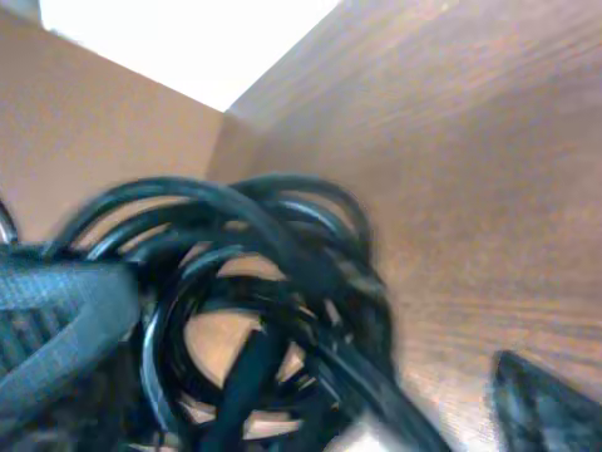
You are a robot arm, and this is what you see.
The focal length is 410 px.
How far is pixel (516, 215) away from the coil near (246, 291)? Report lengths in centimeters. about 16.8 cm
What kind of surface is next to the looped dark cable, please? A brown, wood-look surface
What distance is pixel (595, 358) from the camera at? Report lengths in centimeters. about 16.7 cm
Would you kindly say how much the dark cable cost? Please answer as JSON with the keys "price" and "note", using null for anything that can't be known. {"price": null, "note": "I can't tell the cable's price from a photo."}
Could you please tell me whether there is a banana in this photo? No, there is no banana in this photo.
Depth to pixel (516, 215), please. Report lengths in centimeters. about 21.9 cm
